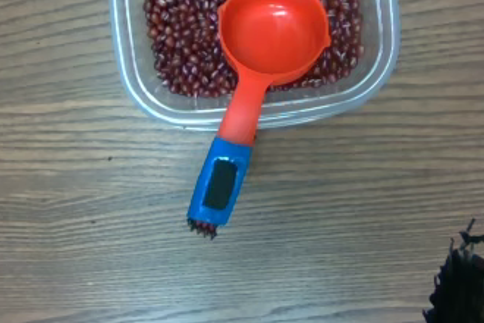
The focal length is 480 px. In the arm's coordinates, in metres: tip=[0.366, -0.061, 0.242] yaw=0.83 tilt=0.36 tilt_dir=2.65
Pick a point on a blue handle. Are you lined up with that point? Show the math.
Blue handle: at (219, 185)
Where the gripper would land: (239, 137)
Gap right in the picture: about -0.010 m
Gap up in the picture: about -0.025 m
Picture right, in the arm's axes = (cos(yaw), sin(yaw)) = (cos(0.83), sin(0.83)) = (0.675, 0.738)
Picture up, in the arm's axes = (-sin(yaw), cos(yaw)) = (-0.738, 0.675)
Move = gap right * picture right + gap up * picture up = -0.010 * (0.675, 0.738) + (-0.025) * (-0.738, 0.675) = (0.012, -0.024) m
New position = tip + move = (0.366, -0.061) + (0.012, -0.024) = (0.378, -0.085) m
Distance to move = sqrt(0.012^2 + (-0.024)^2) = 0.027 m
Lined up (within 0.02 m)? 0.027 >= 0.02, so no
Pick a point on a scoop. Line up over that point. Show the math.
Scoop: at (275, 19)
Where the gripper would land: (239, 137)
Gap right in the picture: about 0.019 m
Gap up in the picture: about 0.066 m
Picture right, in the arm's axes = (cos(yaw), sin(yaw)) = (cos(0.83), sin(0.83)) = (0.675, 0.738)
Picture up, in the arm's axes = (-sin(yaw), cos(yaw)) = (-0.738, 0.675)
Move = gap right * picture right + gap up * picture up = 0.019 * (0.675, 0.738) + 0.066 * (-0.738, 0.675) = (-0.036, 0.059) m
New position = tip + move = (0.366, -0.061) + (-0.036, 0.059) = (0.330, -0.002) m
Distance to move = sqrt((-0.036)^2 + 0.059^2) = 0.069 m
Lined up already (within 0.02 m)? 0.069 >= 0.02, so no
